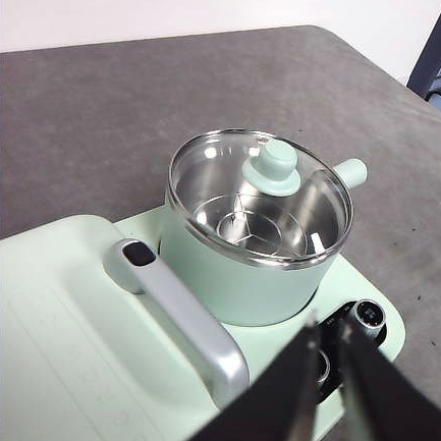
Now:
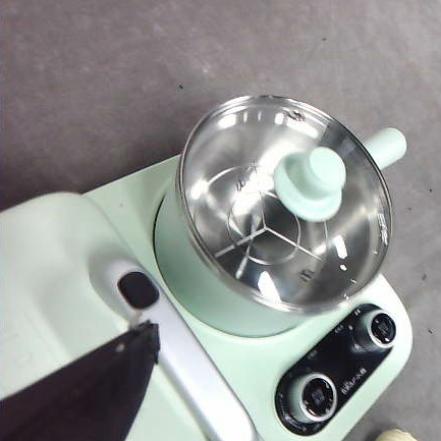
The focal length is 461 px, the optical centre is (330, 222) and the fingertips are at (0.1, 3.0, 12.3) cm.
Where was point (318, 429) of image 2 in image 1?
[319, 398]
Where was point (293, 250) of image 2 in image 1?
[276, 249]
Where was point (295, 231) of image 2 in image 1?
[275, 234]
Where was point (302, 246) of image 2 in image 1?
[283, 246]
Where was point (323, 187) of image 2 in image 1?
[280, 163]
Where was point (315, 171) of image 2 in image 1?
[271, 153]
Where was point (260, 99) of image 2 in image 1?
[226, 132]
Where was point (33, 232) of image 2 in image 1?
[59, 237]
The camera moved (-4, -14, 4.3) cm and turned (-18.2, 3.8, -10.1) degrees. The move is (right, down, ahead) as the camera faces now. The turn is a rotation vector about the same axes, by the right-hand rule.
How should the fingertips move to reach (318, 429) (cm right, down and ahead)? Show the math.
In image 1: (319, 398)
Lens distortion: small
Without the rotation = (319, 398) rotated by (18.2, -3.8, 10.1) degrees = (273, 238)
Shift in y = 238 - 429 = -191 px
Pixels from centre = 238 - 222 = 16 px
Depth = (focal length * move down - pixels from centre * move ahead) / shift = (461 * (-14) - 16 * 4.3) / (-191) = (-6454 - 68.8) / (-191) = -6522.8 / (-191) = 34.2 cm
Right of the camera = (x - centre x) * depth / focal length = (318 - 330) * 34.2 / 461 = -0.9 cm
Down from the camera = (y - centre y) * depth / focal length = (429 - 222) * 34.2 / 461 = 15.4 cm
From the fingertips = (right, down, depth) - fingertips = (-0.9, 15.4, 34.2) - (0.1, 3.0, 12.3) = (-1.0, 12.4, 21.9) cm
Would the fingertips close on that exact spot? no
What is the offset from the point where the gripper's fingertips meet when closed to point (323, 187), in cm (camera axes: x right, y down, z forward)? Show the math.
In image 1: (280, 163)
Lens distortion: small
Without the rotation = (280, 163) rotated by (18.2, -3.8, 10.1) degrees = (268, -11)
Shift in y = -11 - 187 = -198 px
Pixels from centre = -11 - 222 = -233 px
Depth = (focal length * move down - pixels from centre * move ahead) / shift = (461 * (-14) - (-233) * 4.3) / (-198) = (-6454 - (-1001.9)) / (-198) = -5452.1 / (-198) = 27.5 cm
Right of the camera = (x - centre x) * depth / focal length = (323 - 330) * 27.5 / 461 = -0.4 cm
Down from the camera = (y - centre y) * depth / focal length = (187 - 222) * 27.5 / 461 = -2.1 cm
From the fingertips = (right, down, depth) - fingertips = (-0.4, -2.1, 27.5) - (0.1, 3.0, 12.3) = (-0.5, -5.1, 15.2) cm
Would the fingertips close on that exact spot? no
